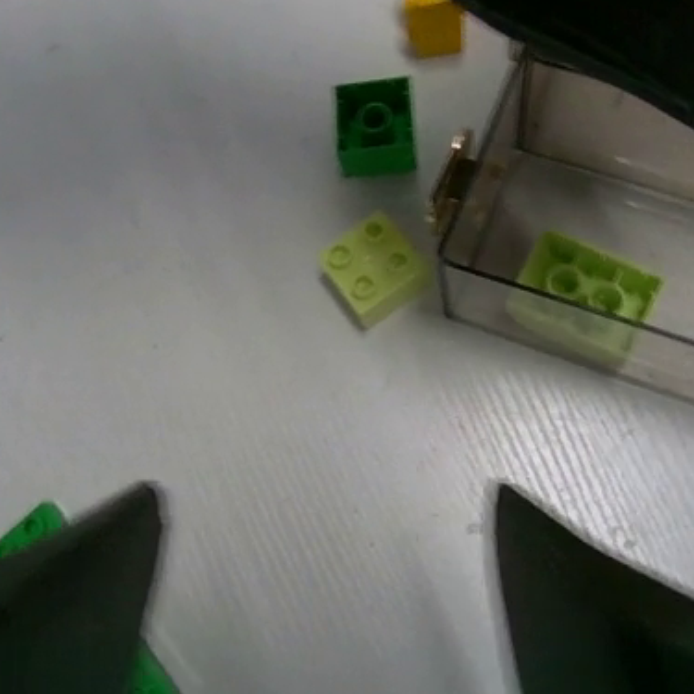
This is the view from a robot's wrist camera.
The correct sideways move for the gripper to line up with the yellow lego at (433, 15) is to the right.
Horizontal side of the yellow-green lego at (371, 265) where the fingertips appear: left
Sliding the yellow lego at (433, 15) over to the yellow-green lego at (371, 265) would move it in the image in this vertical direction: down.
